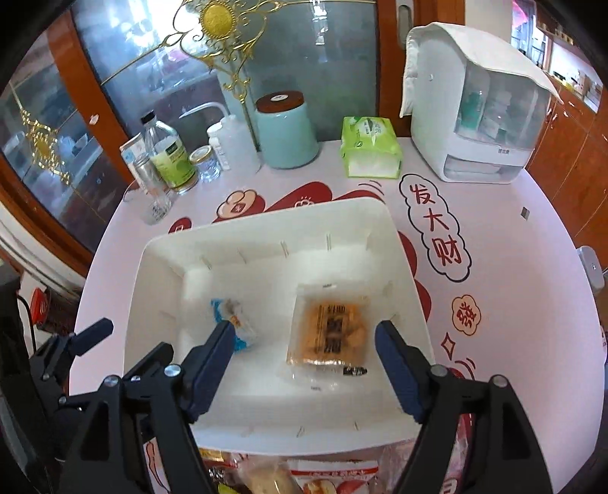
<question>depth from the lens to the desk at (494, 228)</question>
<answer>30.3 centimetres.</answer>
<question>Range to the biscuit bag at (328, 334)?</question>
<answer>22.1 centimetres.</answer>
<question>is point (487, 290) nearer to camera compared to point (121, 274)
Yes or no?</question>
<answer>Yes.</answer>
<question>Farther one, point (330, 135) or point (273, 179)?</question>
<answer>Point (330, 135).</answer>
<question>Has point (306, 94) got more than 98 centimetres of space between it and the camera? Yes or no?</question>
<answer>No.</answer>
